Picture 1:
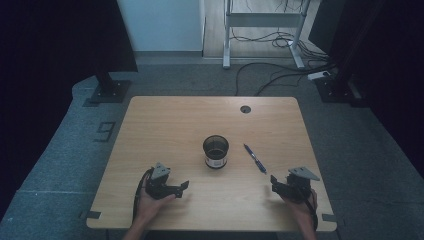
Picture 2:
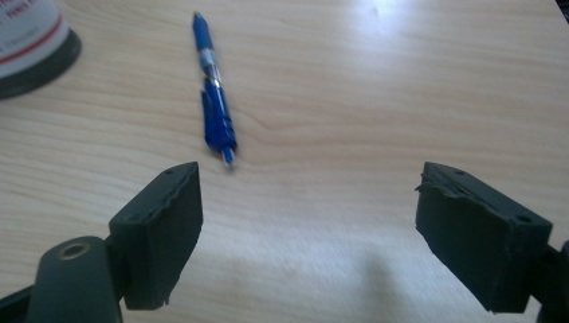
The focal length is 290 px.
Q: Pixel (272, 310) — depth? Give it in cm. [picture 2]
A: 11.6
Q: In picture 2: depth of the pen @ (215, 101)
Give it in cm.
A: 16.5
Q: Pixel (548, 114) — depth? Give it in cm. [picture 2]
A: 16.4
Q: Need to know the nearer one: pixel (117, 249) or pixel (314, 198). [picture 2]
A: pixel (117, 249)
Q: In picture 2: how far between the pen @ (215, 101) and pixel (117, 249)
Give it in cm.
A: 11.5
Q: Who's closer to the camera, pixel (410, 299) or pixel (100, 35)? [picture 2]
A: pixel (410, 299)
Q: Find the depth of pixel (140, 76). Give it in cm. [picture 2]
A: 19.7
